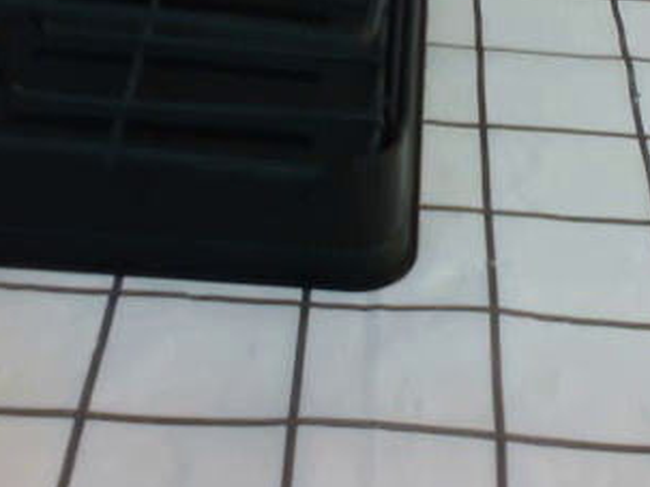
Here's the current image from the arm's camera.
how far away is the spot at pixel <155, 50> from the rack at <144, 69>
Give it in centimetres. Around 0.7 centimetres
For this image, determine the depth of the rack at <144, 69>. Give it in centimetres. Around 41.1 centimetres
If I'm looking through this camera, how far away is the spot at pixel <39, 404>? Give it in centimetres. Around 34.1 centimetres
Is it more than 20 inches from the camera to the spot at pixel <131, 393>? No
